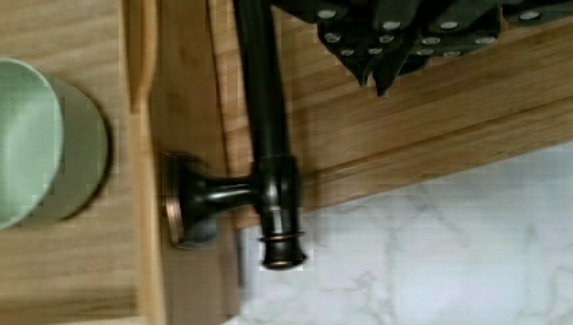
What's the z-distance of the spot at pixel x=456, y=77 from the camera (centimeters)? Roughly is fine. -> It's about 27cm away.
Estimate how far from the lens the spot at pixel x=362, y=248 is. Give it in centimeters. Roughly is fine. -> Somewhere near 29cm.
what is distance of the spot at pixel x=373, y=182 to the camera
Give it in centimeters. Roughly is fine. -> Estimated at 28cm.
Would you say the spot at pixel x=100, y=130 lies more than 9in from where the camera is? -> yep
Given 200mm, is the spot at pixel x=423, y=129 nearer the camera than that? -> nope
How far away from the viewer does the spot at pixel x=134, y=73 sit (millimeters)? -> 213mm.
